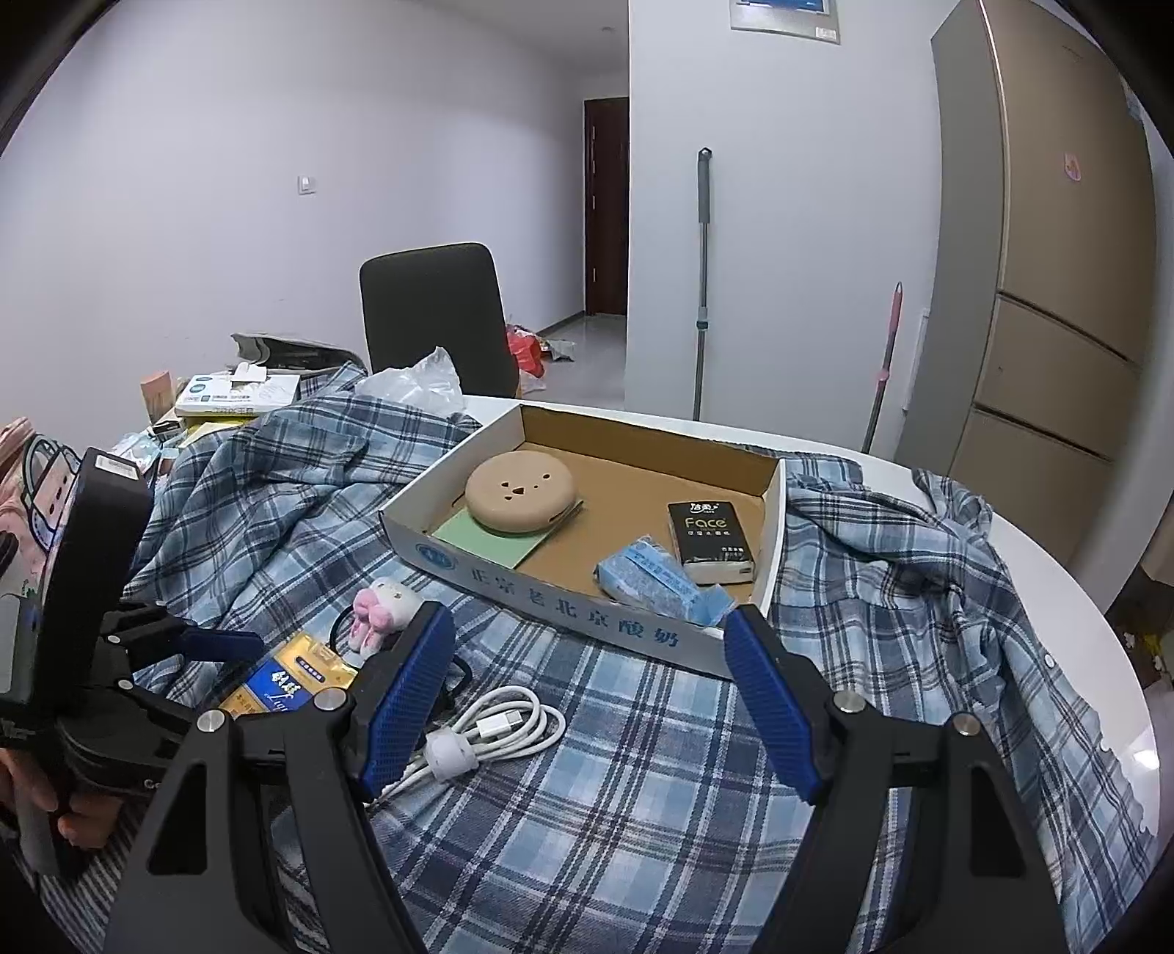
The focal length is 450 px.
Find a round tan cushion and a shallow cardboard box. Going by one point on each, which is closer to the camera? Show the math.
Round tan cushion: at (519, 492), depth ≈ 33.0 cm
Shallow cardboard box: at (629, 472), depth ≈ 38.9 cm
Depths: 33.0 < 38.9
Closer: round tan cushion
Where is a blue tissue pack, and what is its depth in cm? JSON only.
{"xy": [646, 577], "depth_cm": 25.2}
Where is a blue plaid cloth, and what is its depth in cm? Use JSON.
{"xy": [650, 833], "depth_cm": 15.4}
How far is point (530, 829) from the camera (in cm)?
15.5
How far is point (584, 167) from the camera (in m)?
3.352
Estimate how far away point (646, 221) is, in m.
1.203
